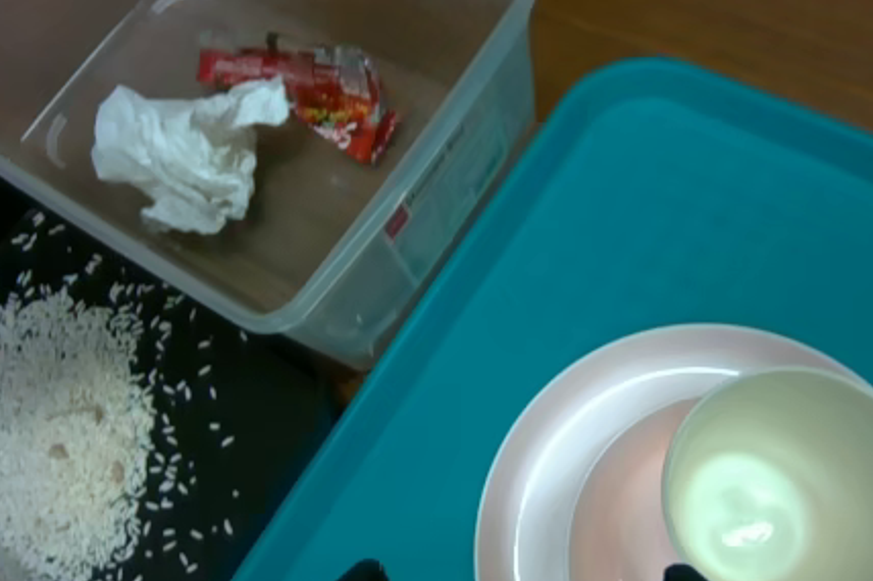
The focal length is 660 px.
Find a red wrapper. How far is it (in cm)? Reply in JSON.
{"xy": [329, 72], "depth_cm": 34.8}
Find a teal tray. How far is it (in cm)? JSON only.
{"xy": [696, 206], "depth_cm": 32.9}
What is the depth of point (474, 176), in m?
0.303
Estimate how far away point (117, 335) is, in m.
0.352
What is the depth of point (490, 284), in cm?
33.1
